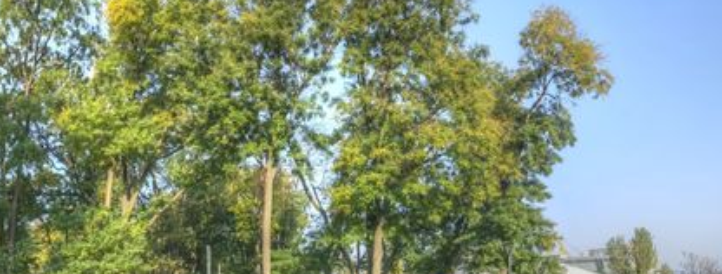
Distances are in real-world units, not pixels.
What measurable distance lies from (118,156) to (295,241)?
43.2ft

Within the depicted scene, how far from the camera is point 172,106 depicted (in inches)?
809

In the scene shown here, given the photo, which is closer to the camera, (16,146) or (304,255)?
(16,146)

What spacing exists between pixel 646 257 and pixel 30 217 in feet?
109

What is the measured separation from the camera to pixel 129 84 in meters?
20.0

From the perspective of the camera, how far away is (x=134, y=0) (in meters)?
19.4

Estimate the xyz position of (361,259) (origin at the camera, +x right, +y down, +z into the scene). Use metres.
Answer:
(-0.02, 6.68, 34.39)

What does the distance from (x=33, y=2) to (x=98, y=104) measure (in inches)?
230

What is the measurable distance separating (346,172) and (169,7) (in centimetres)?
753

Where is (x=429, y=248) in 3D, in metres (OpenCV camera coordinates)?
(3.14, 5.28, 29.93)

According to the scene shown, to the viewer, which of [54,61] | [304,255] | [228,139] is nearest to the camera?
[228,139]

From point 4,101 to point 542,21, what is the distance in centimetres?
2053

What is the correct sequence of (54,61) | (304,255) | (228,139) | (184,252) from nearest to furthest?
1. (228,139)
2. (54,61)
3. (304,255)
4. (184,252)

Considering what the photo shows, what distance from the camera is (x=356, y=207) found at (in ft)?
66.4

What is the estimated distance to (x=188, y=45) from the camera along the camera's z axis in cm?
1945

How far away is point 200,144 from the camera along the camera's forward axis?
1993 centimetres

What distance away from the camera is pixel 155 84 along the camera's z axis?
21.0 meters

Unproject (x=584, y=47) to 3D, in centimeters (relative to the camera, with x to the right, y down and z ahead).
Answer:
(873, -346, 2638)

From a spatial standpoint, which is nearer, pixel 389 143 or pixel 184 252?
pixel 389 143

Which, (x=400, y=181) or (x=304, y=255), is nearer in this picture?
(x=400, y=181)

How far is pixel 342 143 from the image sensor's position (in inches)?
809

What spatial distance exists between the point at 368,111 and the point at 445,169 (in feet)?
10.9

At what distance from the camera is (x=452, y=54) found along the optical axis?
72.4 ft
